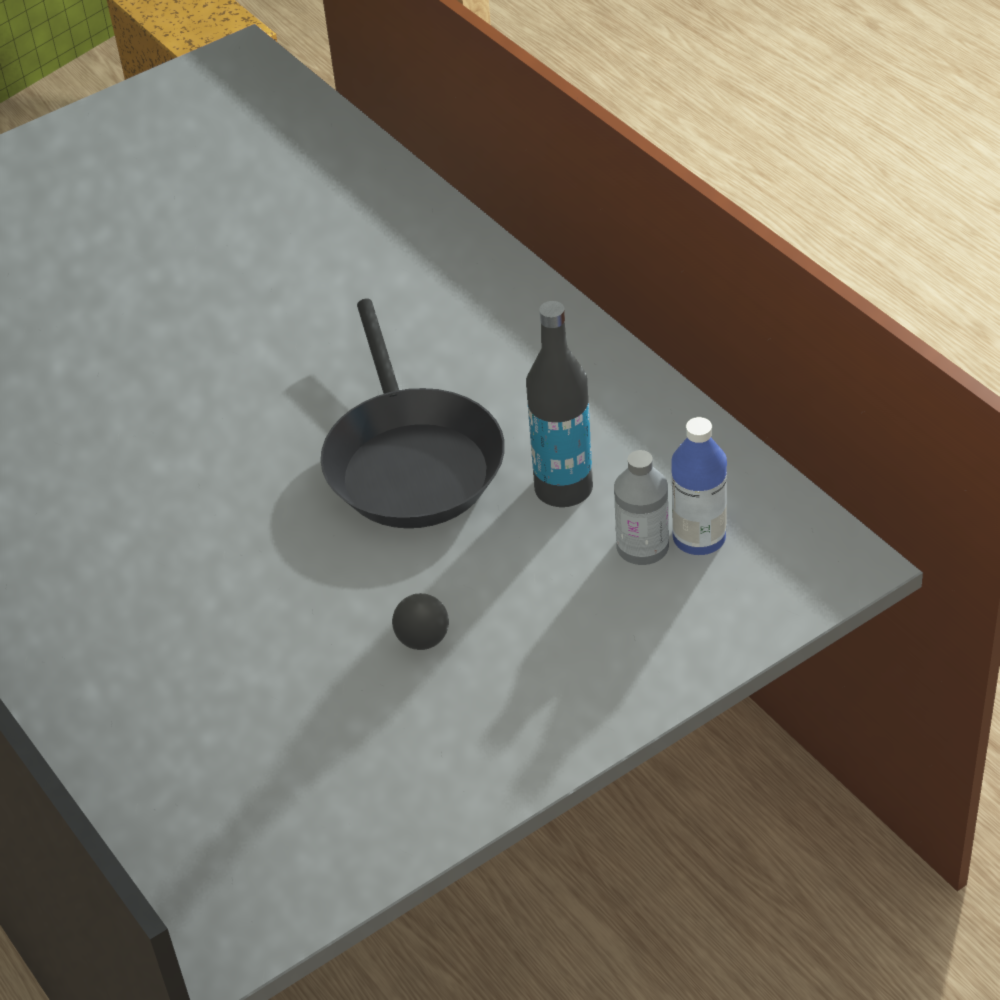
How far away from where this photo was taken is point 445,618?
259.5 cm

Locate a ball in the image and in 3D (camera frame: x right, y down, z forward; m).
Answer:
(420, 621), at (-0.095, 0.145, 2.576)

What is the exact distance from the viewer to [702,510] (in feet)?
8.677

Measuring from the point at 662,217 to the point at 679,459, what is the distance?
1.882ft

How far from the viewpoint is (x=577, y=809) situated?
3427 millimetres

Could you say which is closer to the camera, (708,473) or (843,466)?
(708,473)

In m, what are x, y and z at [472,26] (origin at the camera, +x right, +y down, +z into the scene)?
(-0.042, -0.717, 3.279)

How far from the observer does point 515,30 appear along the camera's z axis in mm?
4980

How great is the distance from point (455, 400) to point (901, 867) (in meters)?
1.060

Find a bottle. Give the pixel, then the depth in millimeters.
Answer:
[641,511], 2629 millimeters

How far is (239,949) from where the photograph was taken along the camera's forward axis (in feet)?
7.683

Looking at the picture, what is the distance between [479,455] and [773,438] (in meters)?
0.488

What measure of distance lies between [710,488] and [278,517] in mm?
571

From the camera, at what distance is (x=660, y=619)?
2.632 m

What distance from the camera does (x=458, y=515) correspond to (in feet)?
9.113

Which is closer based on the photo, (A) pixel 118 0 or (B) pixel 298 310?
(B) pixel 298 310

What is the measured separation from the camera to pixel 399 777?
249.0 cm

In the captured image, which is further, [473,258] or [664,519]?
[473,258]

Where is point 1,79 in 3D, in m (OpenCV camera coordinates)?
(-1.125, -0.949, 4.885)
